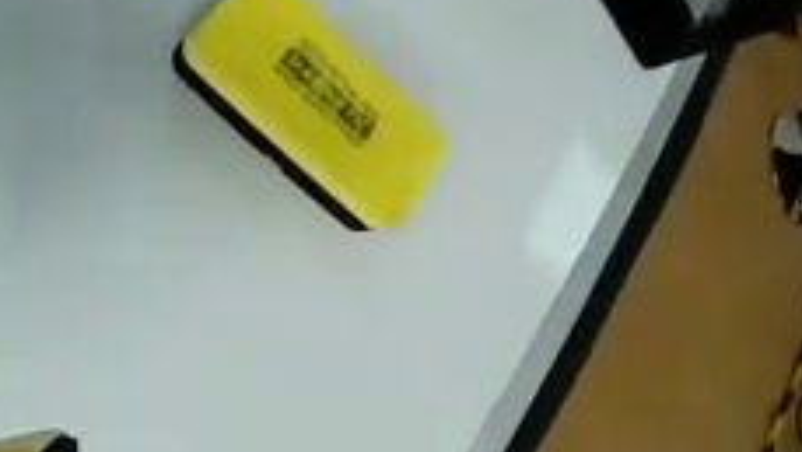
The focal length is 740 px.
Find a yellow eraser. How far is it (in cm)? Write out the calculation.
Pixel: (264, 54)
Edge pixels: (215, 9), (414, 201)
Span in pixels = √((414 − 215)² + (201 − 9)²) = 277 px
True span ≈ 10.6 cm
Distance = focal length × true span / span in pixels = 740 × 10.6 / 277 = 28.3 cm
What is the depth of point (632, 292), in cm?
159.9
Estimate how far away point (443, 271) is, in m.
0.32
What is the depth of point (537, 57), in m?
0.39
